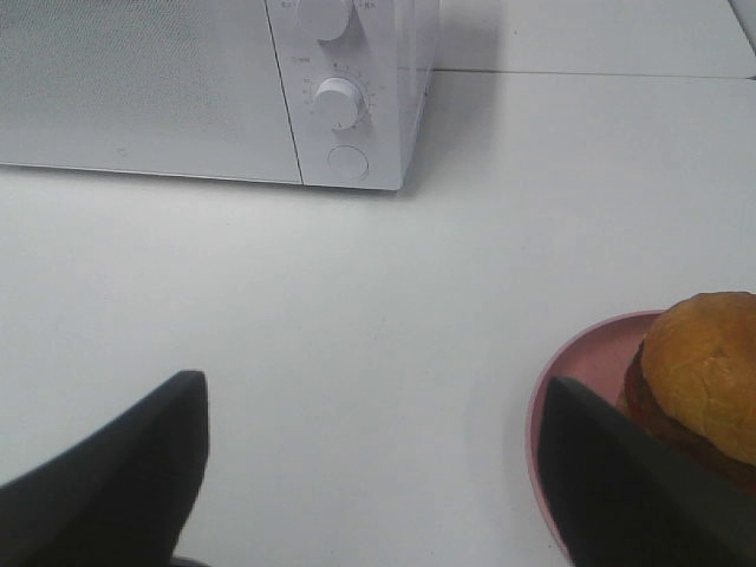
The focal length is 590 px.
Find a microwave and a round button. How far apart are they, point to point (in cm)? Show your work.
Microwave: at (279, 91), depth ~ 47.6 cm
Round button: at (347, 160), depth ~ 51.4 cm
Difference in the image plane ~ 7.2 cm
Depth difference = 51.4 - 47.6 = 3.8 cm
Distance = sqrt(difference in the image plane**2 + depth difference**2) = sqrt(7.2**2 + 3.8**2) = 8.1 cm
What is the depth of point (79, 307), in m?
0.48
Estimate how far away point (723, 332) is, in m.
0.28
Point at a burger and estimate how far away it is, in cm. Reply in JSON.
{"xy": [689, 390], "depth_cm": 28.0}
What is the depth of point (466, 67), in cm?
69.4
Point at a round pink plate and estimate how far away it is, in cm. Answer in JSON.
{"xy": [597, 357], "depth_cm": 38.9}
